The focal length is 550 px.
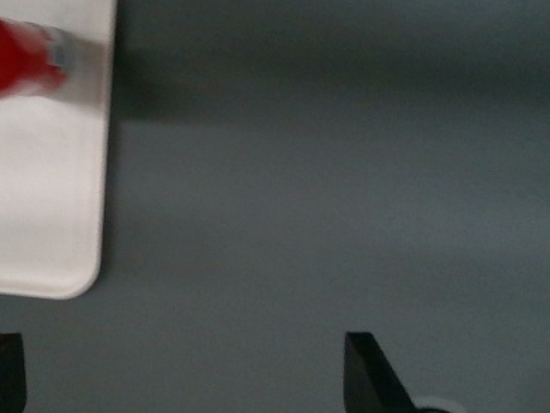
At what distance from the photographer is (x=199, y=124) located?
41.2 centimetres

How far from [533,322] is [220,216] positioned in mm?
271

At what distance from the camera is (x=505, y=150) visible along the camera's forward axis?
0.441 metres

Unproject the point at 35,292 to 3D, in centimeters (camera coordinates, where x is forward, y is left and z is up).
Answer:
(42.9, 19.4, -7.0)

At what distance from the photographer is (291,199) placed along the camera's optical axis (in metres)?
0.433

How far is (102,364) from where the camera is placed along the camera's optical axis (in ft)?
1.479

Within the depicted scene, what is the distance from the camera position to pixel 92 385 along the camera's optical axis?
0.455 m

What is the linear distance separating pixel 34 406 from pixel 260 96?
0.321 metres

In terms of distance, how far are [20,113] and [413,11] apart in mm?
308

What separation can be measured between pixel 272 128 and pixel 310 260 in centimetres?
11.0

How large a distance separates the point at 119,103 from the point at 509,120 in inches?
11.85

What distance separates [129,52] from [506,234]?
330 millimetres

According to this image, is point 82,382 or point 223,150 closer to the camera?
point 223,150

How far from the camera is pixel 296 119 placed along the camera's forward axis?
41.8 centimetres

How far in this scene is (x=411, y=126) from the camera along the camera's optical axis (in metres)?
0.429

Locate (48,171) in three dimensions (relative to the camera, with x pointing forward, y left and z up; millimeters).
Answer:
(407, 177, 27)

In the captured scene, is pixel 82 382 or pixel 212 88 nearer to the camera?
pixel 212 88

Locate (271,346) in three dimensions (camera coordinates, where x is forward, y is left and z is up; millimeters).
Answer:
(461, 4, -114)

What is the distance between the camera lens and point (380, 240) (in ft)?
1.470

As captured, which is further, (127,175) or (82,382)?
(82,382)

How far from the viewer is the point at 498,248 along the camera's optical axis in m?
0.460
